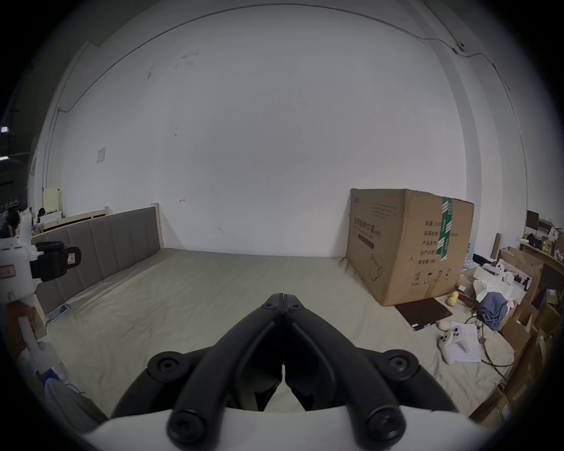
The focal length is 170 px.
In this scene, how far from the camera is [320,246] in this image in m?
1.171

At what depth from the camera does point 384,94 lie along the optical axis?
0.883 m

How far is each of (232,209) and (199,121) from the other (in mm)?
749

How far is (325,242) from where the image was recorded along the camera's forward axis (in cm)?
116.4

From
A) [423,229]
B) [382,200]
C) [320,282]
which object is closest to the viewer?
[423,229]

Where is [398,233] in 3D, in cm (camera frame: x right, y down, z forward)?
(44.2, 3.0, 53.3)

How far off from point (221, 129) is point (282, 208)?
0.729 metres

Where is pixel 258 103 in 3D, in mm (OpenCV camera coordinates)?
(-168, -870, 979)

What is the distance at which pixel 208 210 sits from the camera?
1.156 metres

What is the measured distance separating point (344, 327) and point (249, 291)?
43.3cm

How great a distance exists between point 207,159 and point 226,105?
439 mm

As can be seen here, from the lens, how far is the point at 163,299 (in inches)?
22.36

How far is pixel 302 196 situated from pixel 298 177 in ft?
0.434

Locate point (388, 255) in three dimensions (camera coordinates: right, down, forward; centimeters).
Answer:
(44.4, 12.1, 60.1)

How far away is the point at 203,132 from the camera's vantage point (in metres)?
1.034

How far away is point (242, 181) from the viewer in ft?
3.618

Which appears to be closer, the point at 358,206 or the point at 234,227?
the point at 358,206

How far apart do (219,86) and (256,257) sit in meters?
1.356

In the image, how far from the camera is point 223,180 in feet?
3.629

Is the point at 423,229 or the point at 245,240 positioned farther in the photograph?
the point at 245,240

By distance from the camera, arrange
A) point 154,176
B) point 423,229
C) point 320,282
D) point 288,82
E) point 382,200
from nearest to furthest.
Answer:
point 423,229 → point 382,200 → point 320,282 → point 288,82 → point 154,176

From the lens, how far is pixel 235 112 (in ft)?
3.271

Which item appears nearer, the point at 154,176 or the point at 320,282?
the point at 320,282
